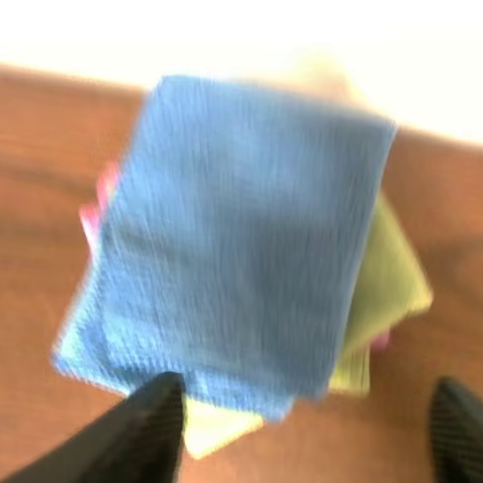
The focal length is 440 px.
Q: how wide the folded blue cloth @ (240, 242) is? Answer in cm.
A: 11.5 centimeters
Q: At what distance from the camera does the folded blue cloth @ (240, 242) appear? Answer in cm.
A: 20.2 centimeters
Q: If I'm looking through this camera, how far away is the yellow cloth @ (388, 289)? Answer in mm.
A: 222 millimeters
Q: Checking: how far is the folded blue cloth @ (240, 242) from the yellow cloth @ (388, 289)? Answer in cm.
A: 7.8 centimeters
